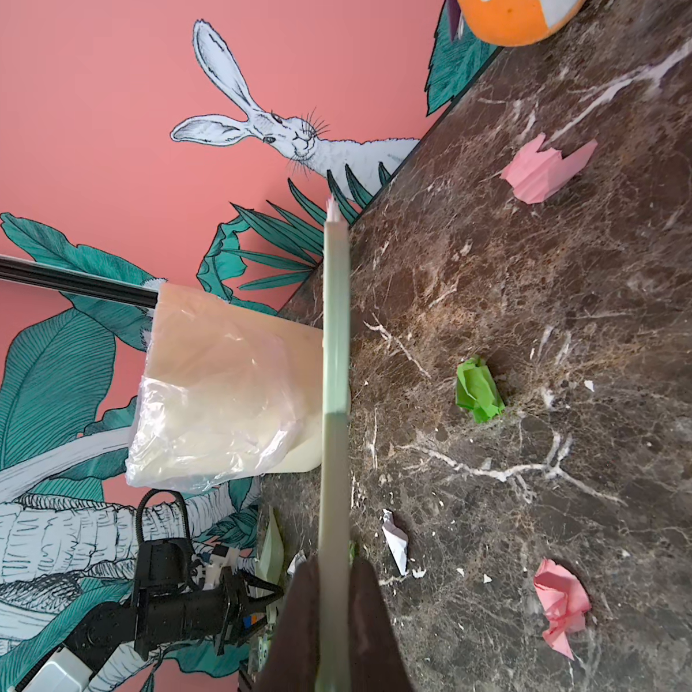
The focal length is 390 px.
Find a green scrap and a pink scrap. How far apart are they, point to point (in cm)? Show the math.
Green scrap: pixel (477, 392), depth ~ 31.4 cm
Pink scrap: pixel (538, 171), depth ~ 30.8 cm
Difference across the image ~ 17.2 cm
Depth difference = 31.4 - 30.8 = 0.6 cm
Distance = sqrt(difference across the image**2 + depth difference**2) = sqrt(17.2**2 + 0.6**2) = 17.2 cm
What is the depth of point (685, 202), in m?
0.227
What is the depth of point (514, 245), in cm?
33.4
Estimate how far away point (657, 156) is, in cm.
24.4
